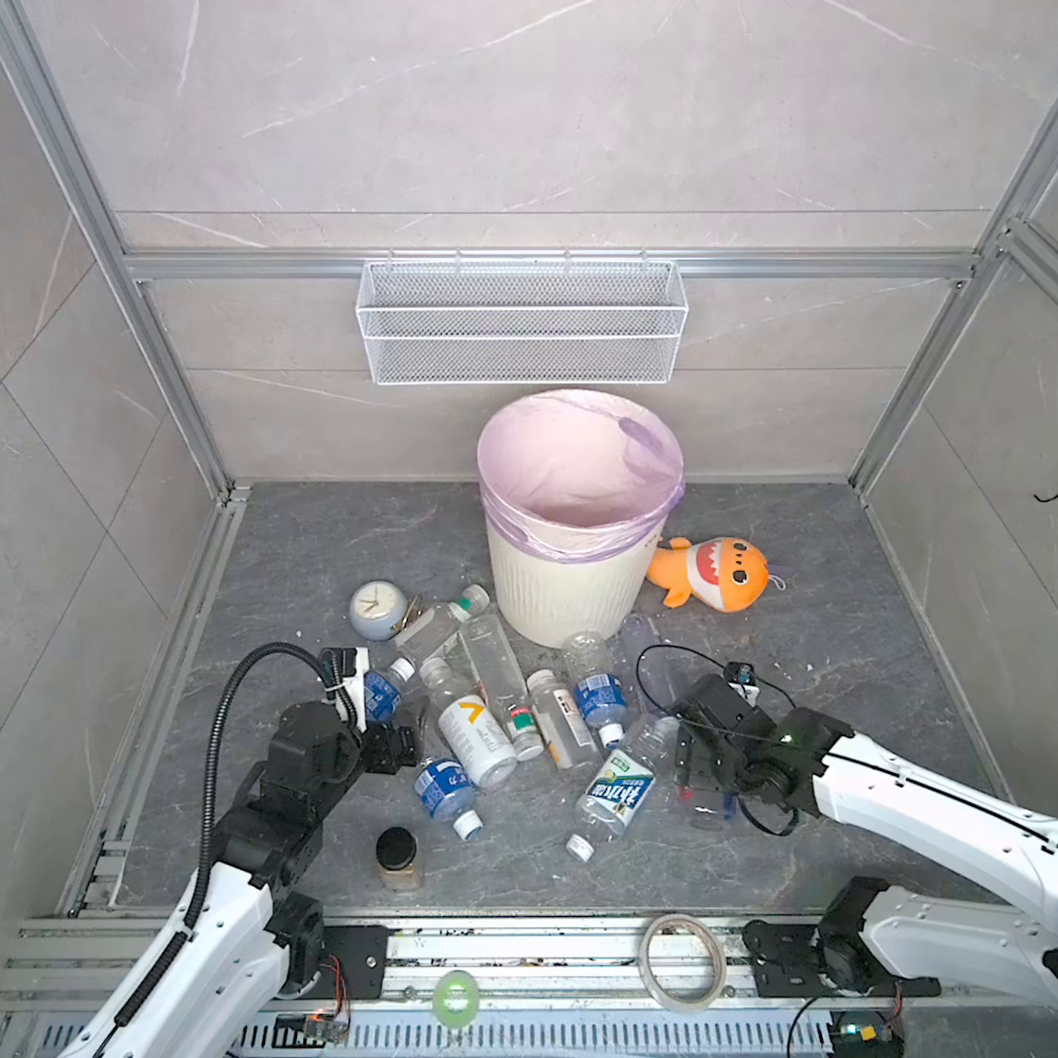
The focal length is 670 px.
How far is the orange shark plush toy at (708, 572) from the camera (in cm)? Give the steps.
Real span ≈ 10.7 cm
Edges: (706, 607), (710, 537)
Apparent span = √((710 - 706)² + (607 - 537)²) = 70 px
Distance from the camera = focal length × real span / apparent span = 670 × 10.7 / 70 = 102.4 cm
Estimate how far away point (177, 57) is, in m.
0.757
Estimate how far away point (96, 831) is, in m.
0.894
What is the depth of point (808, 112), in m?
0.805
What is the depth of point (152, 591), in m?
1.046
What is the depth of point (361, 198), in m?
0.874
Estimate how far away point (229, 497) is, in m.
1.243
